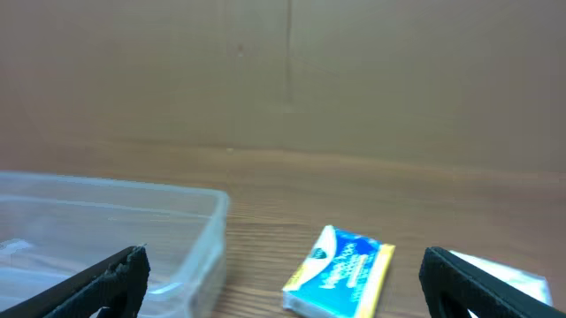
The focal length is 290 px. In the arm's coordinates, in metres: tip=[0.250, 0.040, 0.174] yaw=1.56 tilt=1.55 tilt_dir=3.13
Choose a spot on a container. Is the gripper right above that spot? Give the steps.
Container: pixel (75, 217)
Going straight down, the gripper lands: below the picture
Offset right in the picture: about -0.266 m
Offset up in the picture: about 0.221 m
Picture right, in the arm's axes = (cos(yaw), sin(yaw)) = (cos(1.56), sin(1.56)) = (0.011, 1.000)
Picture up, in the arm's axes = (-sin(yaw), cos(yaw)) = (-1.000, 0.011)
Move = offset right * picture right + offset up * picture up = -0.266 * (0.011, 1.000) + 0.221 * (-1.000, 0.011) = (-0.224, -0.264) m
Goal = tip + move = (0.250, 0.040) + (-0.224, -0.264) = (0.026, -0.224) m
Distance to move = sqrt((-0.224)^2 + (-0.264)^2) = 0.346 m
Lined up (within 0.02 m)? 0.346 >= 0.02, so no
